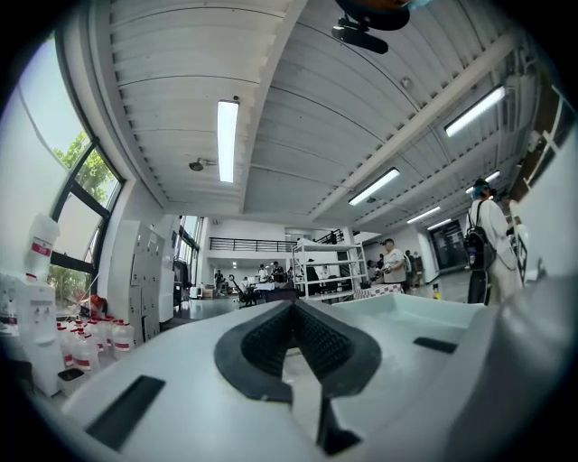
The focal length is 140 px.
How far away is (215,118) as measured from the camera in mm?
1281

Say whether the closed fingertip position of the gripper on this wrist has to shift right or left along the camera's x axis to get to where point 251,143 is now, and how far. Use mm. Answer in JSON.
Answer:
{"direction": "left", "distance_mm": 530}

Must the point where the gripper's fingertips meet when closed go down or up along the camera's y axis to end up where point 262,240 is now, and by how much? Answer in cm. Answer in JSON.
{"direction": "down", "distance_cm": 29.8}

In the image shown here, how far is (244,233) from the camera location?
6061 millimetres

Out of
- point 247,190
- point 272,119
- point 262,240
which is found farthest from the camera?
point 262,240

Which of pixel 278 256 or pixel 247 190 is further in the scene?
pixel 278 256

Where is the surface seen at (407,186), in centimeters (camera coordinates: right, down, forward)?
(303.9, -122.2, 282.0)

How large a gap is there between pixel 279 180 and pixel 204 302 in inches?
204.64

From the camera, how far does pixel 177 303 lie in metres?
2.783

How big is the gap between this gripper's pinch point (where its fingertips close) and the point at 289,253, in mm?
6229

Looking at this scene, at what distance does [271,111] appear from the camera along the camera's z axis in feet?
4.352

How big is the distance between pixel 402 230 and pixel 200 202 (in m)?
7.474

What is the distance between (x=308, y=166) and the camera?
7.487 feet

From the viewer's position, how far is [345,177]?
2.581 m

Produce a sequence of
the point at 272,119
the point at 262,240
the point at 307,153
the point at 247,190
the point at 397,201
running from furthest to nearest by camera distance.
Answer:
1. the point at 262,240
2. the point at 397,201
3. the point at 247,190
4. the point at 307,153
5. the point at 272,119

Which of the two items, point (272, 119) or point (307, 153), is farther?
point (307, 153)

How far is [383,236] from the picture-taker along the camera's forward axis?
17.322 feet

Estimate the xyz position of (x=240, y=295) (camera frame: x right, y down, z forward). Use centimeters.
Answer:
(-148.9, 183.8, 363.0)

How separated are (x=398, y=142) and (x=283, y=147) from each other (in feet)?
5.886

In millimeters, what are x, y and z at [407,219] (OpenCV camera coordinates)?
(4436, -503, 4262)

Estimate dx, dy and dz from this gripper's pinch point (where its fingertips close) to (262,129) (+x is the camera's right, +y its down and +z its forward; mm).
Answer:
(-404, -1452, 1444)

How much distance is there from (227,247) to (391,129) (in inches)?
260.52

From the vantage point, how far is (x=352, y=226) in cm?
476.2

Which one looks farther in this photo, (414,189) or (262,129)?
(414,189)

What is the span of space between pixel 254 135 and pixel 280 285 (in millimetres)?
4176

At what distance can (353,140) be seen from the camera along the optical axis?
175.9 cm

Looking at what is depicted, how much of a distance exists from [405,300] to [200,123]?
7.796 feet
